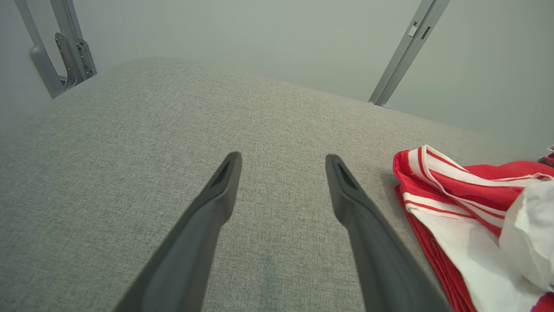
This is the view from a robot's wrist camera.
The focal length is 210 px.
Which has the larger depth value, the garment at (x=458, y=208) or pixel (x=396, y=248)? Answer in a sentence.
In this photo, of the garment at (x=458, y=208) and pixel (x=396, y=248), the more distant one is the garment at (x=458, y=208).

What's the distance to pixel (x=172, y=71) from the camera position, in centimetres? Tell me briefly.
Pixel (x=172, y=71) lies at roughly 32.5 centimetres from the camera.

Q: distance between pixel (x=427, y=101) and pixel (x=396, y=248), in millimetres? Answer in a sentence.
Pixel (x=396, y=248) lies at a distance from pixel (x=427, y=101) of about 785 millimetres.

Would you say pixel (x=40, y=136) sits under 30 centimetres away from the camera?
yes

